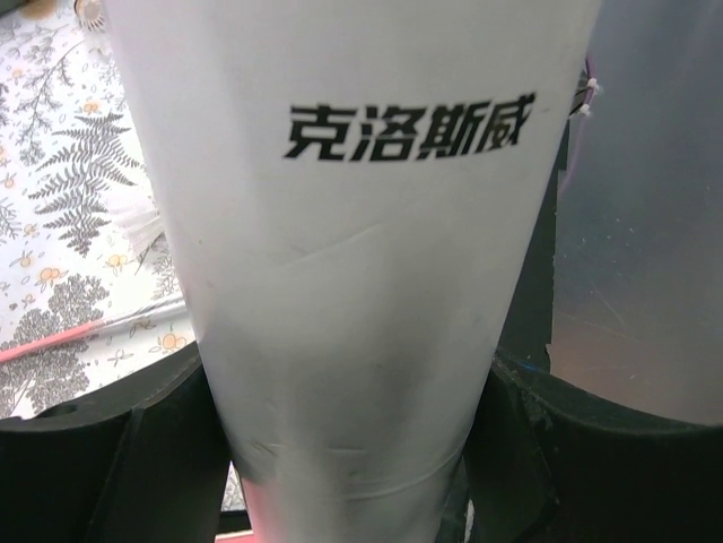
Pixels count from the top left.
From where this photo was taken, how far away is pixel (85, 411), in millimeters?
Approximately 73 millimeters.

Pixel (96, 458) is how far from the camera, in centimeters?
Close to 6.2 centimeters.

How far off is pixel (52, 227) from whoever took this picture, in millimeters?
Approximately 406 millimeters.

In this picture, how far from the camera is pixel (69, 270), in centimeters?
Around 39.2 centimeters.

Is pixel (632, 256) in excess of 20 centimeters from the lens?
Yes.

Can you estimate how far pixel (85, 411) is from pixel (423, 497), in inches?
They're about 2.8 inches apart.

